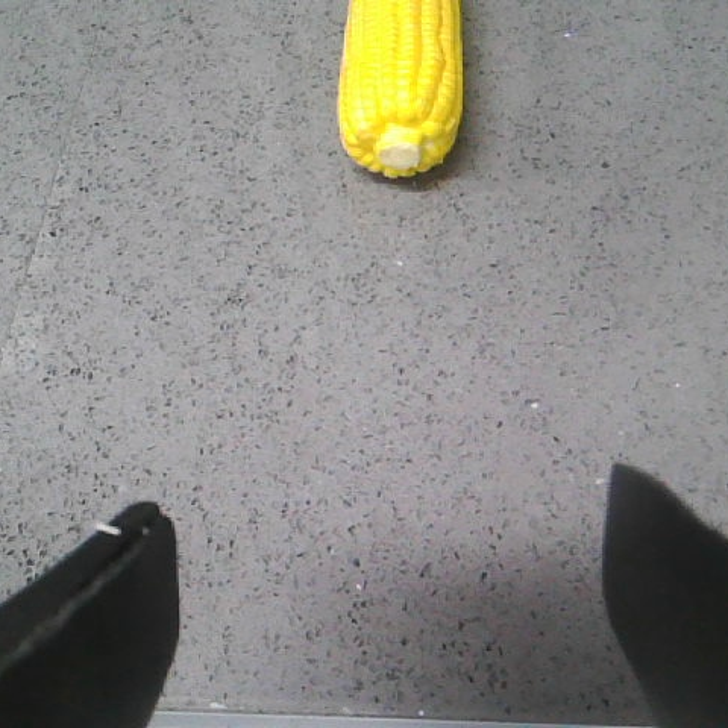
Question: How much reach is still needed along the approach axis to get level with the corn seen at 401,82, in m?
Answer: 0.208 m

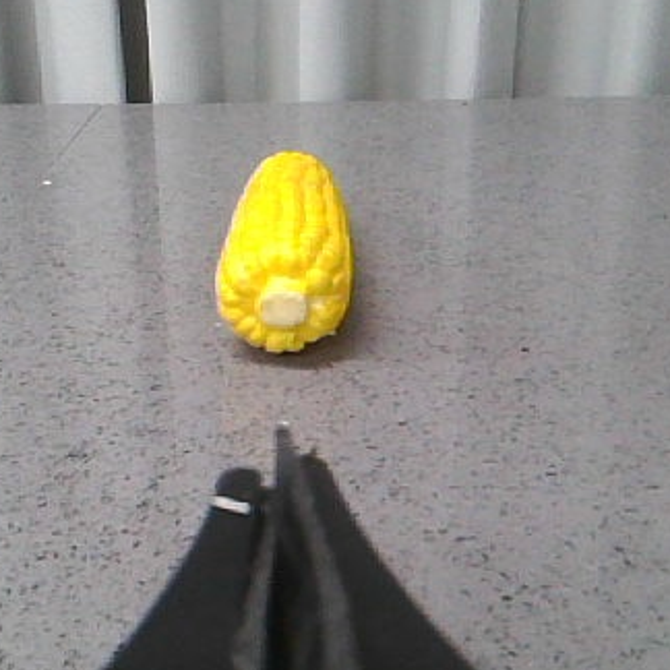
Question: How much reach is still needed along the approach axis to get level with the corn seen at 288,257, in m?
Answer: 0.236 m

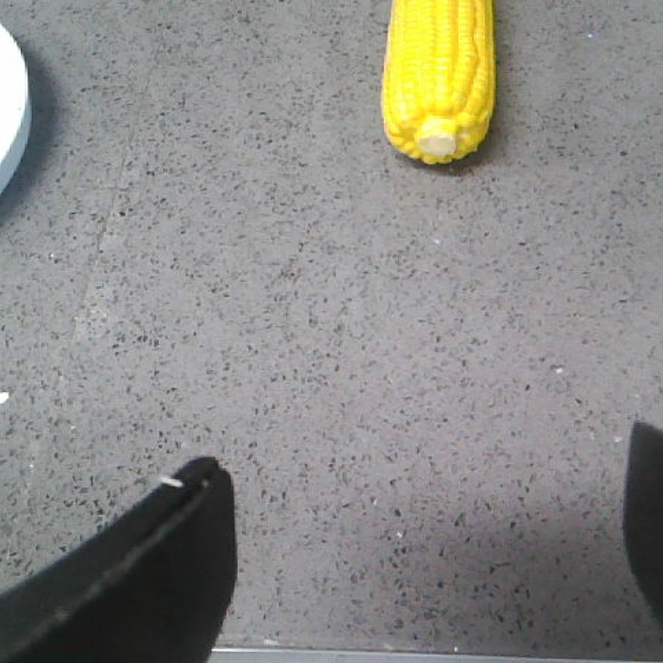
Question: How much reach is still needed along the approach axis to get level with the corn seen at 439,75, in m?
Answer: 0.210 m

